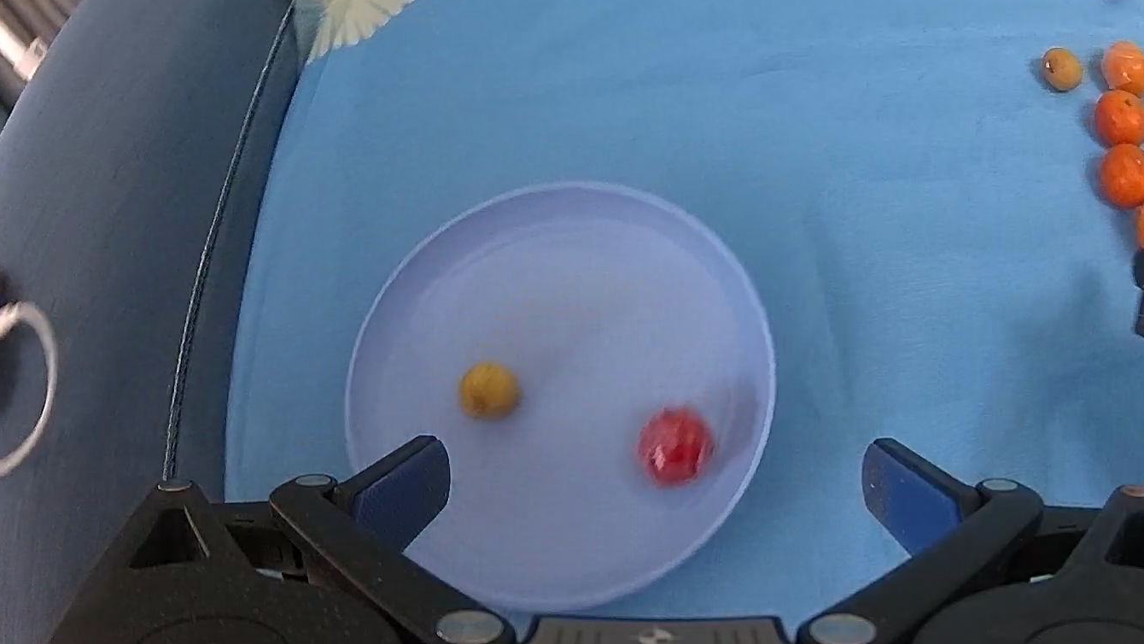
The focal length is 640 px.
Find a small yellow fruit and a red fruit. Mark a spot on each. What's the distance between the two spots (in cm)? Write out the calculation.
Small yellow fruit: pixel (490, 391), depth ≈ 27.5 cm
Red fruit: pixel (675, 442), depth ≈ 25.1 cm
Gap in the image plane ≈ 8.4 cm
Depth gap = 27.5 - 25.1 = 2.4 cm
Total distance = √(gap in the image plane² + depth gap²) = √(8.4² + 2.4²) = 8.7 cm
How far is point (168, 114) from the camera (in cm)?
29.6
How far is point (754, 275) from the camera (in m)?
0.310
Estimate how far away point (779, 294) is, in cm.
30.4
